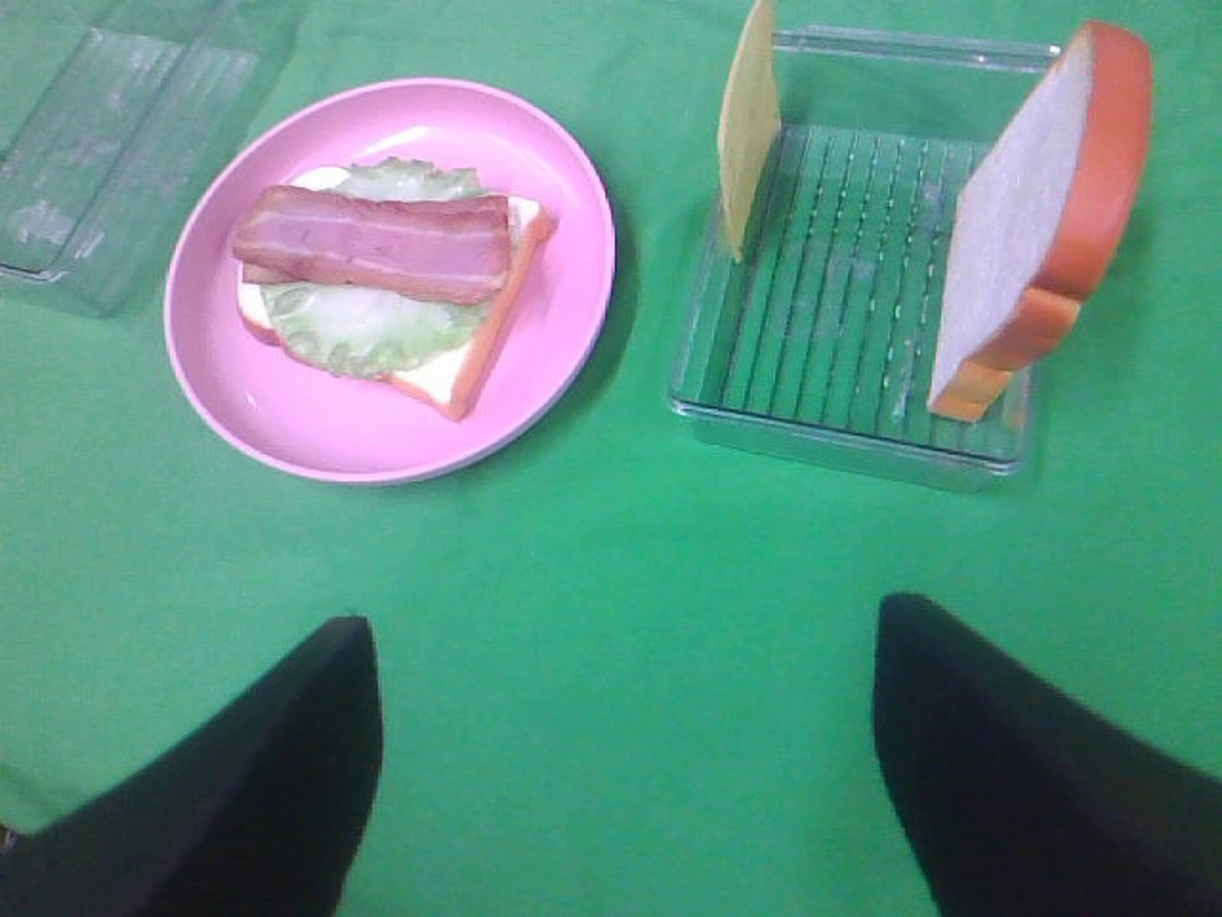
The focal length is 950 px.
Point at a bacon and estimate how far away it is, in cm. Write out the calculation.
Pixel: (426, 249)
Opposite edges: (236, 238), (510, 250)
Size in the image = sqrt((510 - 236)^2 + (250 - 238)^2) = 274 px
True size: about 13.1 cm
Distance = focal length * true size / size in the image = 950 * 13.1 / 274 = 45.4 cm
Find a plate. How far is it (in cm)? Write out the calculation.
Pixel: (308, 421)
Opposite edges: (168, 280), (611, 280)
Size in the image = 611 - 168 = 443 px
True size: about 20.7 cm
Distance = focal length * true size / size in the image = 950 * 20.7 / 443 = 44.4 cm
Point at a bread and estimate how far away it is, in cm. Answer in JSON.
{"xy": [1045, 205], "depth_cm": 30.0}
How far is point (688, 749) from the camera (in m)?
0.36
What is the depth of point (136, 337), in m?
0.47
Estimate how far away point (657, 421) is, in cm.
41.2
